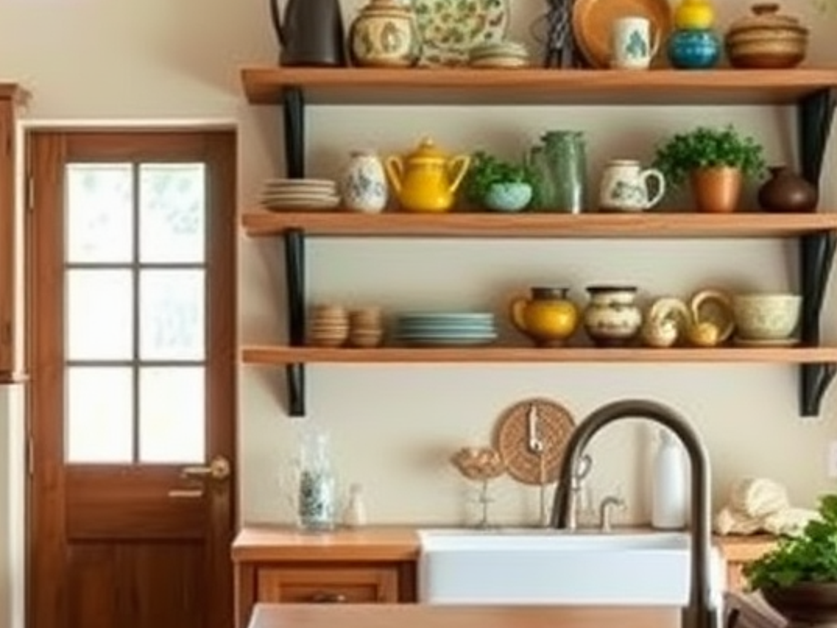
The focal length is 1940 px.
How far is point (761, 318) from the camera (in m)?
5.332
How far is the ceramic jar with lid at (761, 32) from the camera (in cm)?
522.3
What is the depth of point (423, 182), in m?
5.258
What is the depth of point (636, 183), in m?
5.242
